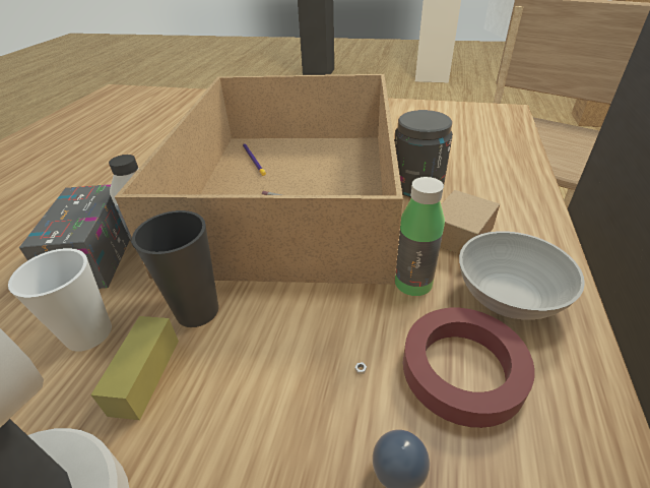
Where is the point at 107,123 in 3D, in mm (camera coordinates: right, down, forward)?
(-482, -266, 893)

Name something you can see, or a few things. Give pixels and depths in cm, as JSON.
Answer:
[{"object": "cup", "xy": [181, 265], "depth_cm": 37.4}, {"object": "block", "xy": [136, 368], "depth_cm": 35.8}, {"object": "jar", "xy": [423, 146], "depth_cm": 55.8}, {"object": "ball", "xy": [400, 460], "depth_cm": 28.6}]

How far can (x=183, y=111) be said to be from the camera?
3.062 feet

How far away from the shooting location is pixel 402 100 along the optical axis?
36.93 inches

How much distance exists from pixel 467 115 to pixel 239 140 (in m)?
0.481

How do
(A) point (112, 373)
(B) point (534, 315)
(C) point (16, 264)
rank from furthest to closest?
(C) point (16, 264), (B) point (534, 315), (A) point (112, 373)

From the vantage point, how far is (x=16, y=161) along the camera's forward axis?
0.766 m

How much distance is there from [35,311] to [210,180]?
1.173 ft

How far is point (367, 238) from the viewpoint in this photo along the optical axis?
43.7 centimetres

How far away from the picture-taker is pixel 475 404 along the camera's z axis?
0.334 m

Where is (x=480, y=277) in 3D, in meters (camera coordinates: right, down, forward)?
(0.182, 0.039, 0.472)

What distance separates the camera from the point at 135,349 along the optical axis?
374mm

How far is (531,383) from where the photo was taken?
1.137ft

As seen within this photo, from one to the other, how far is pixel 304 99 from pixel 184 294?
47.7cm

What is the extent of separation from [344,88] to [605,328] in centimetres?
54.2

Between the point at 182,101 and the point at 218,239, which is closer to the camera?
the point at 218,239

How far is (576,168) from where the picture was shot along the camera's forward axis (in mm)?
1227

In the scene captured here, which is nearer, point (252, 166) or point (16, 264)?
point (16, 264)
